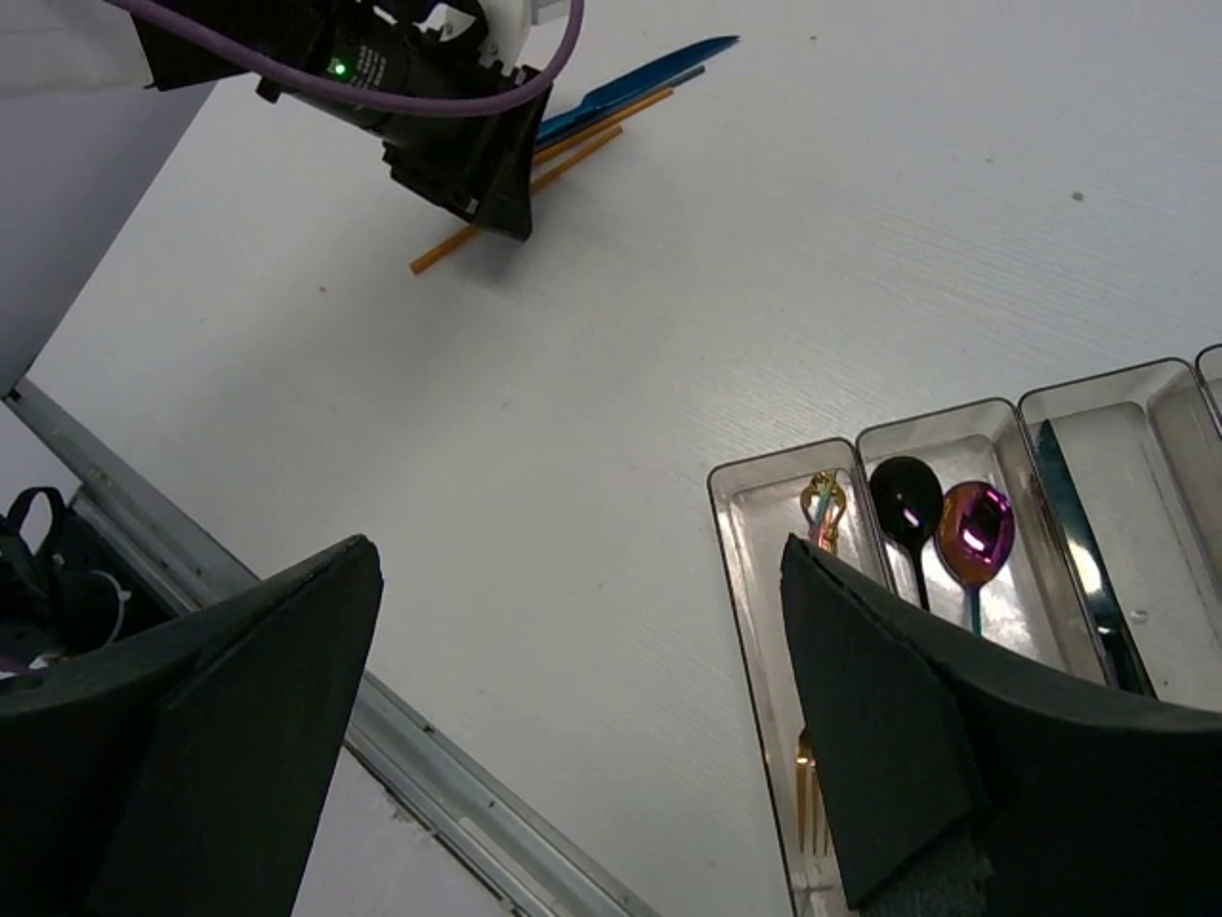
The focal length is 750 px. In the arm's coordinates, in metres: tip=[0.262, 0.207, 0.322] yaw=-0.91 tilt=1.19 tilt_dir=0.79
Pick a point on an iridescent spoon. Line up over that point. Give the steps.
Iridescent spoon: pixel (978, 514)
Where the gripper would land: (764, 639)
Error right in the picture ≈ 0.118 m
Error up in the picture ≈ 0.063 m
Picture right, in the arm's axes = (cos(yaw), sin(yaw)) = (cos(-0.91), sin(-0.91)) = (0.614, -0.790)
Picture up, in the arm's axes = (-sin(yaw), cos(yaw)) = (0.790, 0.614)
Move = error right × picture right + error up × picture up = 0.118 × (0.614, -0.790) + 0.063 × (0.790, 0.614) = (0.122, -0.055) m
Goal = tip + move = (0.262, 0.207) + (0.122, -0.055) = (0.384, 0.152) m
Distance to move = √(0.122² + (-0.055)²) = 0.134 m
Lined up before moving (within 0.02 m)? 0.134 ≥ 0.02, so no
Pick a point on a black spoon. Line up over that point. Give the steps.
Black spoon: pixel (905, 491)
Where the gripper would land: (764, 639)
Error right in the picture ≈ 0.084 m
Error up in the picture ≈ 0.078 m
Picture right, in the arm's axes = (cos(yaw), sin(yaw)) = (cos(-0.91), sin(-0.91)) = (0.614, -0.790)
Picture up, in the arm's axes = (-sin(yaw), cos(yaw)) = (0.790, 0.614)
Move = error right × picture right + error up × picture up = 0.084 × (0.614, -0.790) + 0.078 × (0.790, 0.614) = (0.113, -0.018) m
Goal = tip + move = (0.262, 0.207) + (0.113, -0.018) = (0.375, 0.189) m
Distance to move = √(0.113² + (-0.018)²) = 0.114 m
Lined up before moving (within 0.02 m)? 0.114 ≥ 0.02, so no
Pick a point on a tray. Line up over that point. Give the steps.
Tray: pixel (1033, 616)
Where the gripper would land: (764, 639)
Error right in the picture ≈ 0.143 m
Error up in the picture ≈ 0.011 m
Picture right, in the arm's axes = (cos(yaw), sin(yaw)) = (cos(-0.91), sin(-0.91)) = (0.614, -0.790)
Picture up, in the arm's axes = (-sin(yaw), cos(yaw)) = (0.790, 0.614)
Move = error right × picture right + error up × picture up = 0.143 × (0.614, -0.790) + 0.011 × (0.790, 0.614) = (0.096, -0.106) m
Goal = tip + move = (0.262, 0.207) + (0.096, -0.106) = (0.358, 0.101) m
Distance to move = √(0.096² + (-0.106)²) = 0.143 m
Lined up before moving (within 0.02 m)? 0.143 ≥ 0.02, so no
